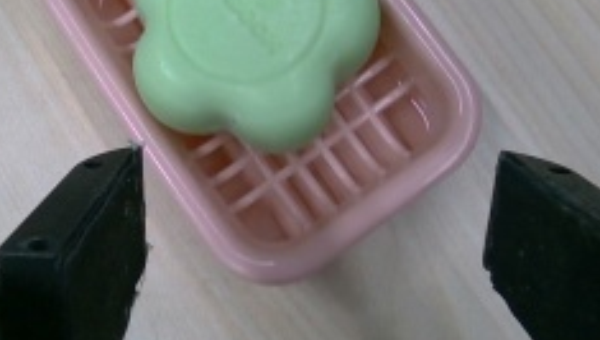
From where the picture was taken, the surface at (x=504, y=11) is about 7.4 inches away.
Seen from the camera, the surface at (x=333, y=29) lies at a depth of 5.3 inches.
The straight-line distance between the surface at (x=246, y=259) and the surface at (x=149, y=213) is 1.9 inches.
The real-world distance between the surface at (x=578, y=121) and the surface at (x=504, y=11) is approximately 1.7 inches.
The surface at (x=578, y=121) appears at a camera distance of 7.3 inches.
